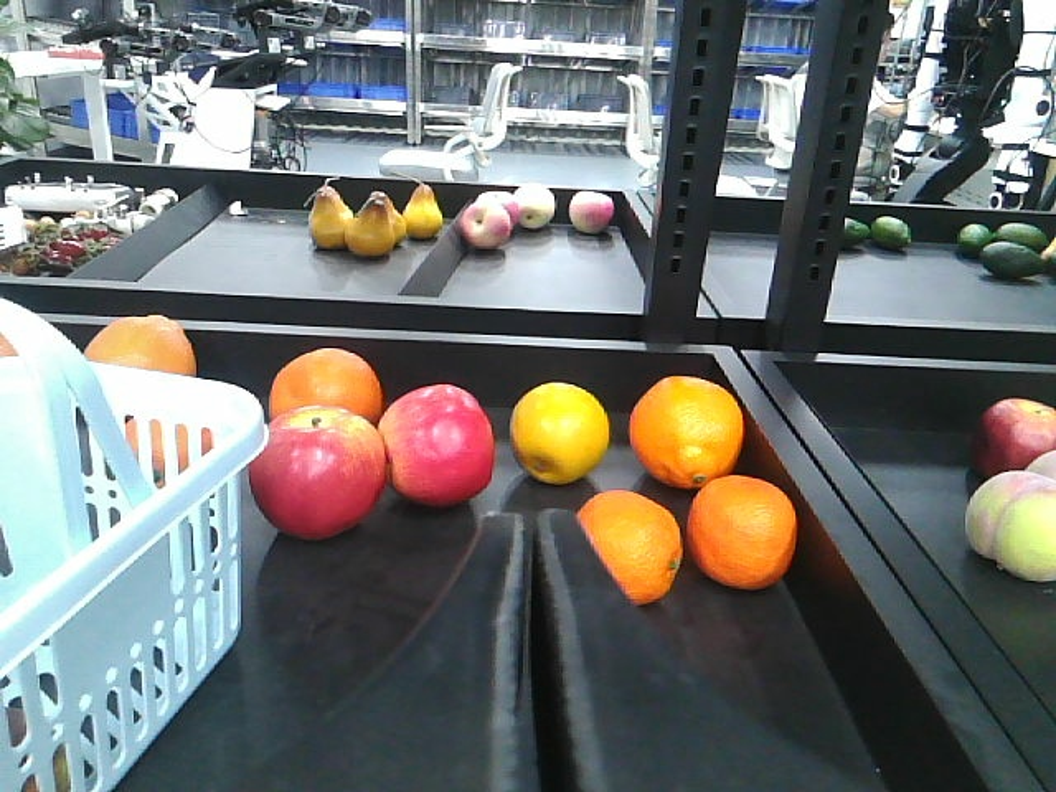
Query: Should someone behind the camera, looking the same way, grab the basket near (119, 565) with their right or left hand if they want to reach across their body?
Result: right
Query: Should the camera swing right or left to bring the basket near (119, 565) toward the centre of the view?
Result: left
